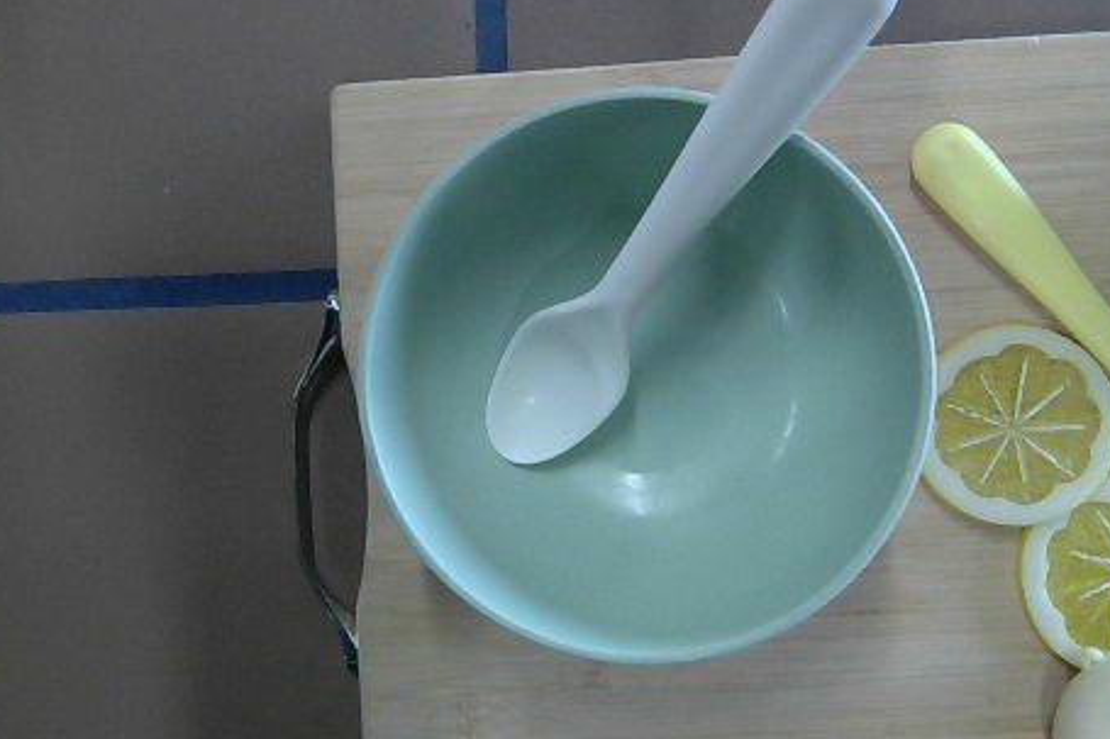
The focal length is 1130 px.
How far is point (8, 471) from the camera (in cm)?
36.4
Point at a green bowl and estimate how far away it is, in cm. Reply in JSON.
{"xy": [745, 479], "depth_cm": 30.4}
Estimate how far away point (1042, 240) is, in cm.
32.9
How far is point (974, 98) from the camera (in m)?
0.333
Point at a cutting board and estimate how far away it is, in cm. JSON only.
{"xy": [881, 730], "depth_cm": 33.4}
